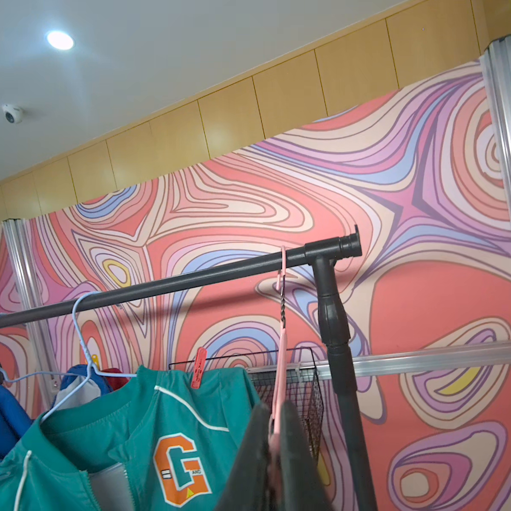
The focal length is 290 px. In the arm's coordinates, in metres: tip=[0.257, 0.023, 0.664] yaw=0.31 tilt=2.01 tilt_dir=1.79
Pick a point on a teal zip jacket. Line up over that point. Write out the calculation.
Teal zip jacket: at (141, 449)
Spot straight below the gripper: (278, 418)
Offset right in the picture ≈ -0.223 m
Offset up in the picture ≈ 0.300 m, ignoring height (the point only appears below the landing spot because of the viewpoint)
Picture right, in the arm's axes = (cos(yaw), sin(yaw)) = (cos(0.31), sin(0.31)) = (0.952, 0.305)
Picture up, in the arm's axes = (-sin(yaw), cos(yaw)) = (-0.305, 0.952)
Move = offset right × picture right + offset up × picture up = -0.223 × (0.952, 0.305) + 0.300 × (-0.305, 0.952) = (-0.304, 0.218) m
Target = tip + move = (0.257, 0.023) + (-0.304, 0.218) = (-0.047, 0.241) m
Distance to move = √((-0.304)² + 0.218²) = 0.374 m
Lined up already (within 0.02 m)? 0.374 ≥ 0.02, so no
